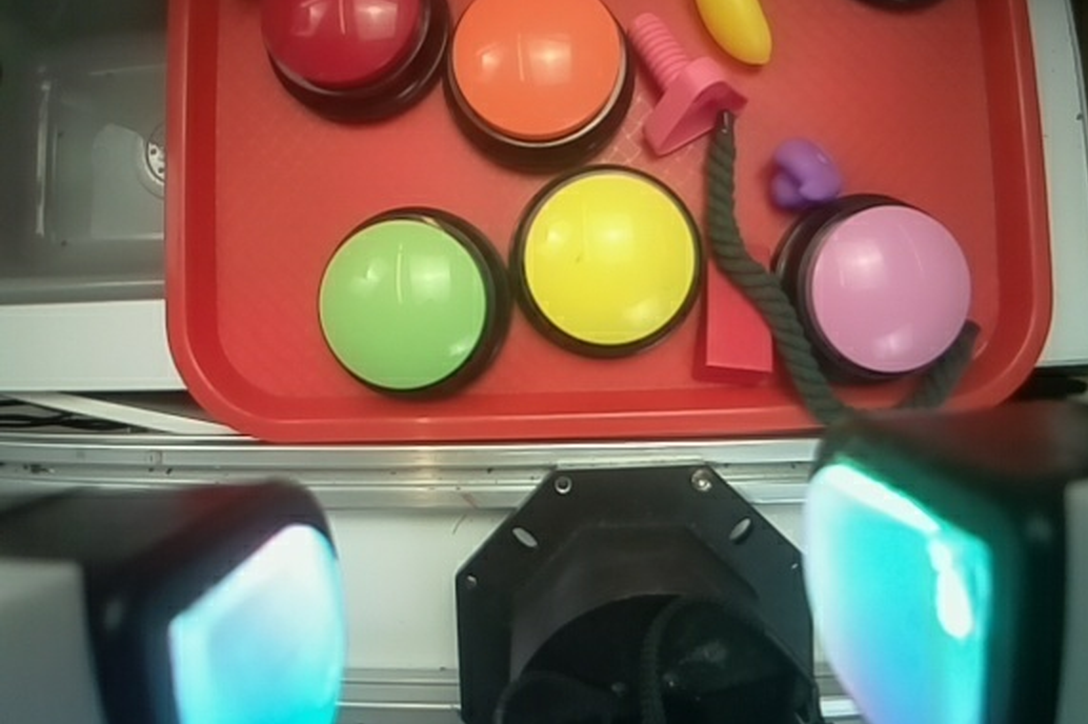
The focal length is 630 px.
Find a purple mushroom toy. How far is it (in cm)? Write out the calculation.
Location: (803, 172)
Opposite edges: (790, 140), (812, 206)
Apparent span = √((812 − 790)² + (206 − 140)²) = 70 px
True span ≈ 3.0 cm
Depth = focal length × true span ÷ apparent span = 630 × 3.0 ÷ 70 = 27.0 cm
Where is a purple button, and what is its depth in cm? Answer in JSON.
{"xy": [890, 290], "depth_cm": 26.1}
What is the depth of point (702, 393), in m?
0.29
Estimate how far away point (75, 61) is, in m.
0.31
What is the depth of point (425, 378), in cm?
26.5
